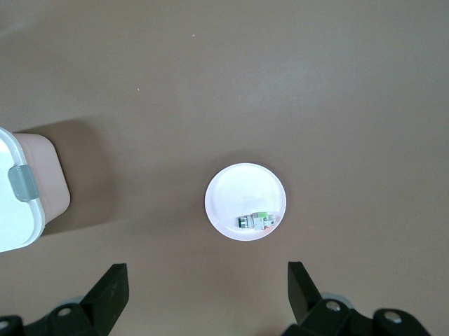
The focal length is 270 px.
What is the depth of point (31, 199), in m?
0.490
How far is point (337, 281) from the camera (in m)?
0.661
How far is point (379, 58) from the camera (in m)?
0.566
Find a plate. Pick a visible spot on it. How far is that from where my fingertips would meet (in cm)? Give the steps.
Where the fingertips would meet: at (208, 267), depth ≈ 16.4 cm
Plate: at (243, 189), depth ≈ 62.5 cm
Forward = object depth - fingertip depth = 62.5 - 16.4 = 46.1 cm
Right of the fingertips ≈ 5.2 cm
Down from the fingertips ≈ -1.3 cm
Total distance = sqrt(forward^2 + right^2 + down^2) = sqrt(46.1^2 + 5.2^2 + (-1.3)^2) = 46.4 cm
